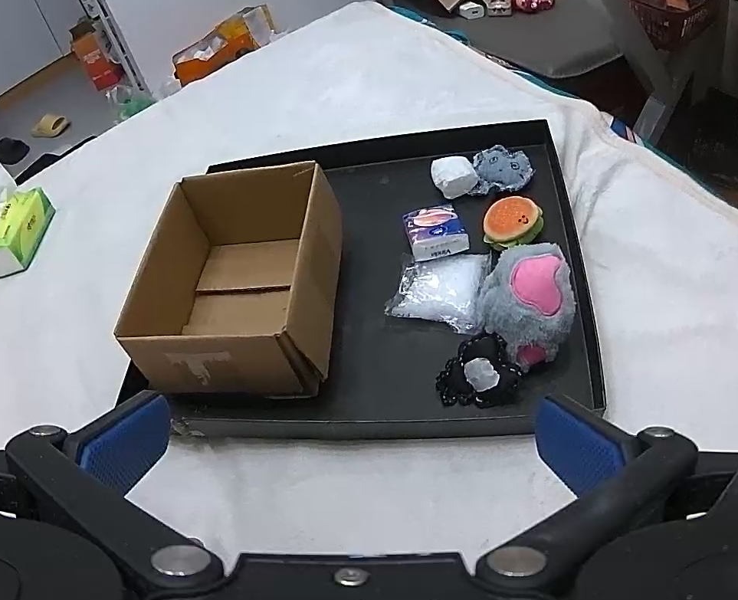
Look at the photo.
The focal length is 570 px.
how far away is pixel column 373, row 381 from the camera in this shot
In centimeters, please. From the viewpoint of this photo, pixel column 373, row 381 is 48.7 centimeters away.
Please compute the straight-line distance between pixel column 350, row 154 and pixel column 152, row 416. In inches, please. The straight-line distance between pixel column 350, row 154 and pixel column 152, row 416 is 22.8 inches.
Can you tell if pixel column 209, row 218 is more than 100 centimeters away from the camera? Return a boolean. False
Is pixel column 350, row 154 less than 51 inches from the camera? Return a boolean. True
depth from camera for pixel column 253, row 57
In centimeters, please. Seen from the camera, pixel column 253, row 57 lies at a depth of 96.9 centimeters.
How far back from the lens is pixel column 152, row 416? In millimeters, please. Pixel column 152, row 416 lies at roughly 117 millimeters from the camera.
